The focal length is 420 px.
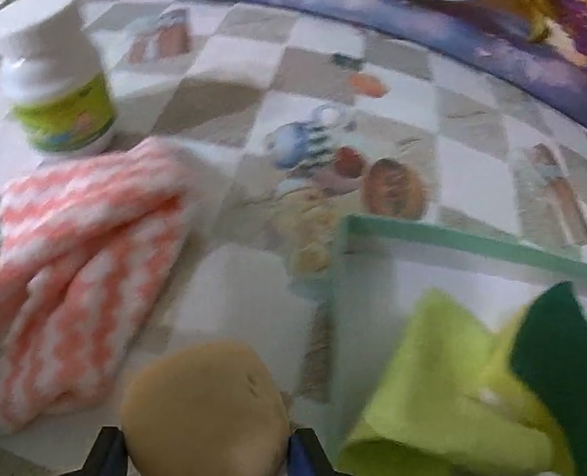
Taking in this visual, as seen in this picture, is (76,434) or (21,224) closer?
(76,434)

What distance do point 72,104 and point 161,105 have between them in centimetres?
7.9

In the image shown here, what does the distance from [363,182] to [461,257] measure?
71 millimetres

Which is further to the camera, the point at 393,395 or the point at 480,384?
the point at 480,384

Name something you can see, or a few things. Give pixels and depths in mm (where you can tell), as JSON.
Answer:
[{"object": "green sponge", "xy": [577, 372]}, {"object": "lime cloth", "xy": [434, 392], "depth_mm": 154}, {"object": "green label", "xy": [65, 115], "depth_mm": 193}, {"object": "tan soft ball", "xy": [205, 416], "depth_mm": 99}, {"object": "green-rimmed tray", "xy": [495, 249], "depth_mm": 202}, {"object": "pink-and-white zigzag cloth", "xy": [86, 270], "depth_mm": 166}]

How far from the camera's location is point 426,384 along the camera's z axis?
153mm

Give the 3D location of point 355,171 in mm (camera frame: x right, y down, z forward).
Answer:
(37, -40, 247)

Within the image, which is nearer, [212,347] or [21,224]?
[212,347]

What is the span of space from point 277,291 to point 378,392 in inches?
2.79

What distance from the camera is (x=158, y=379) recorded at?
0.103m

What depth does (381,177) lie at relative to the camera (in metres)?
0.248

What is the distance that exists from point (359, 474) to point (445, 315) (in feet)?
0.276

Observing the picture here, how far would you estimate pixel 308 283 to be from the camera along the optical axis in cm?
20.2

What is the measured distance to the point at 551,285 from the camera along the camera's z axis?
220 millimetres

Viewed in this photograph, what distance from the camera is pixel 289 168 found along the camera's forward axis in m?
0.242

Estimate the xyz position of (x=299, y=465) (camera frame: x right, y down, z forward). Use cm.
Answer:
(0.4, 5.9, 9.8)

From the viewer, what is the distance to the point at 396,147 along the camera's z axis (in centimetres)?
26.5

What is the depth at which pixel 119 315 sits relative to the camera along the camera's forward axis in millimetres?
169
